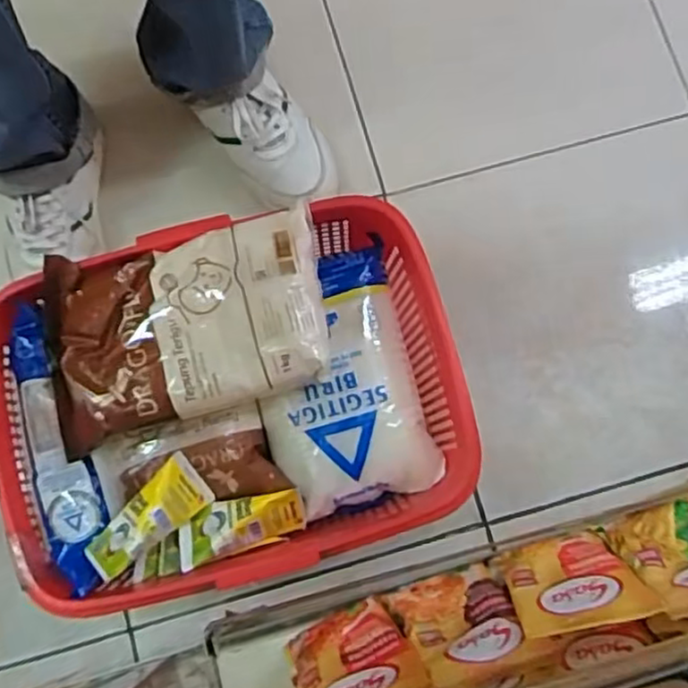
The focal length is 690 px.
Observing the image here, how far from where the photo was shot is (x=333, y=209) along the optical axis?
0.61m

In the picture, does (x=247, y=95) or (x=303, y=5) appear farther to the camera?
(x=303, y=5)

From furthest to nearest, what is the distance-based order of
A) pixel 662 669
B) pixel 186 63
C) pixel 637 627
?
1. pixel 186 63
2. pixel 637 627
3. pixel 662 669

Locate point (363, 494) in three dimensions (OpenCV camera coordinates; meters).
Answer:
(0.017, 0.131, 0.607)

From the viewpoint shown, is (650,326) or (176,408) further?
(650,326)

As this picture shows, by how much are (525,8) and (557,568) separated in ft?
2.45

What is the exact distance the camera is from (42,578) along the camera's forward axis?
0.55 metres

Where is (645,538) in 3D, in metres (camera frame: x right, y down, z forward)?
(0.251, 0.162, 0.580)

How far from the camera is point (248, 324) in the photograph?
21.91 inches

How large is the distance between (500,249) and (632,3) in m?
0.38

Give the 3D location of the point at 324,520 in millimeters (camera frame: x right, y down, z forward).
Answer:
(-18, 160, 631)

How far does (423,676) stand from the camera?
0.51 metres

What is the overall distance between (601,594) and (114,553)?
37.4 cm

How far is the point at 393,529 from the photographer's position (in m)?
0.60

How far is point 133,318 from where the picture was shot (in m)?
0.57

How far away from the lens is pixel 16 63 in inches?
23.81

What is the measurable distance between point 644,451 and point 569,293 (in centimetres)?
19.5

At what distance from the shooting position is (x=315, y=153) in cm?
77.7

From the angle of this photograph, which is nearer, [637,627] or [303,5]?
[637,627]

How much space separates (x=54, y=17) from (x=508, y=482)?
2.603ft

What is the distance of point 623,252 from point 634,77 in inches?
9.56

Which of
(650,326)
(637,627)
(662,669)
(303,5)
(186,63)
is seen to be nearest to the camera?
(662,669)

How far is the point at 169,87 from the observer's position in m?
0.74
